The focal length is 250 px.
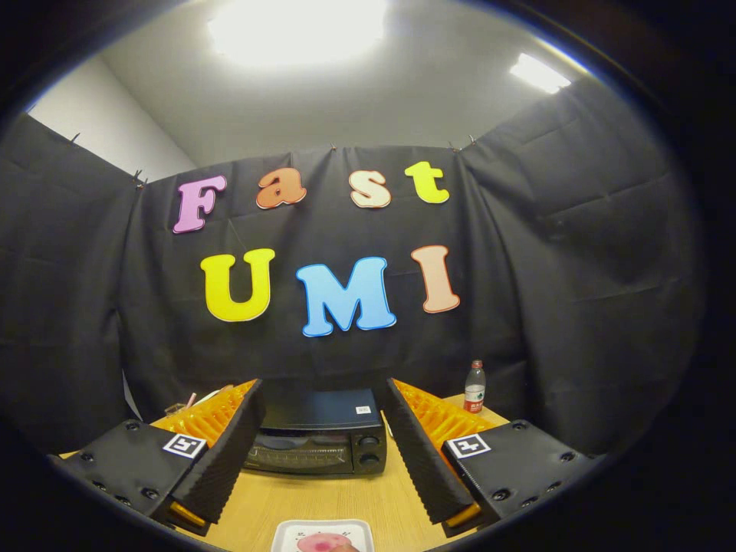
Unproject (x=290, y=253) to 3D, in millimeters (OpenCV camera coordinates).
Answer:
(-295, -103, 935)

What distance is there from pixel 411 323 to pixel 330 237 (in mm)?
495

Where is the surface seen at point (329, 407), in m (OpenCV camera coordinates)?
(-0.072, 0.316, 0.456)

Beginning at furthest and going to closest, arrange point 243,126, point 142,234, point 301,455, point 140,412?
point 243,126 > point 142,234 > point 140,412 > point 301,455

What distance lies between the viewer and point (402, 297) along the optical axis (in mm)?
943

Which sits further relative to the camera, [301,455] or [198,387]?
[198,387]

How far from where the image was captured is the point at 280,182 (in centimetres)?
105.0

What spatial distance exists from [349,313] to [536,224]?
35.01 inches

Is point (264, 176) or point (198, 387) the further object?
point (264, 176)

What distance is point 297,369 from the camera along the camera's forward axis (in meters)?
0.797

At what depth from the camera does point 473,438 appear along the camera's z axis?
0.216ft

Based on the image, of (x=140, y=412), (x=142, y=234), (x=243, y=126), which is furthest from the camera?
(x=243, y=126)

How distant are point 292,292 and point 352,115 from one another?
5.073ft

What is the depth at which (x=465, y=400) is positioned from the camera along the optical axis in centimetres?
58.0

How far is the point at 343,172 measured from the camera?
43.96 inches

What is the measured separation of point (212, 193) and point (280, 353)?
904 mm

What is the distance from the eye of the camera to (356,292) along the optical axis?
91.8 centimetres

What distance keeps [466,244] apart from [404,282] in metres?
0.376

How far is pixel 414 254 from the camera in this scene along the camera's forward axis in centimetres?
100.8

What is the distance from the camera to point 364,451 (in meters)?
0.346

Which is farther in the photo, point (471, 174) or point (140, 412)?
point (471, 174)

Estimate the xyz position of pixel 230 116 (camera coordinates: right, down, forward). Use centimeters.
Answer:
(-94.5, -139.8, 128.4)

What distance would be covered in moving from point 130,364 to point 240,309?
63.7 centimetres
